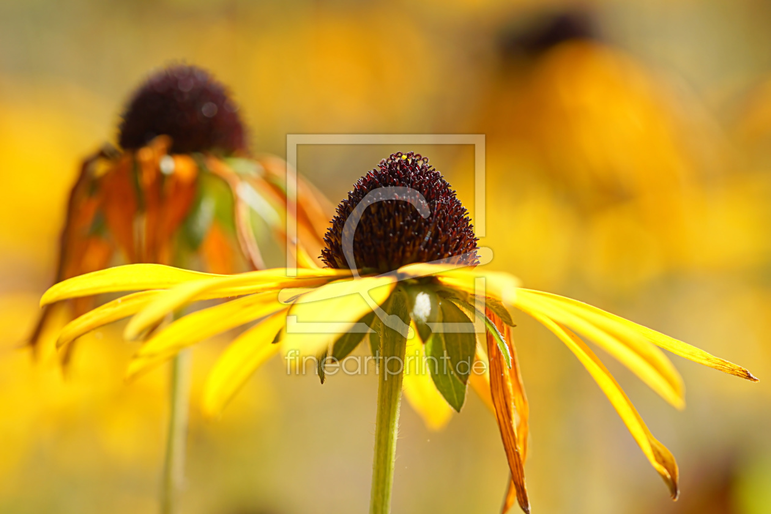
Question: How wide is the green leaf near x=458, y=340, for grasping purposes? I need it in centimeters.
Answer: 0.5cm.

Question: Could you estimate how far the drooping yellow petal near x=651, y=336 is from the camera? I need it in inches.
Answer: 4.9in.

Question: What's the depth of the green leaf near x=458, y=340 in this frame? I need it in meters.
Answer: 0.126m.

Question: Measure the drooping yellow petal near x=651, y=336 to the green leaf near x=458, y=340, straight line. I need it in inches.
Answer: 0.9in.

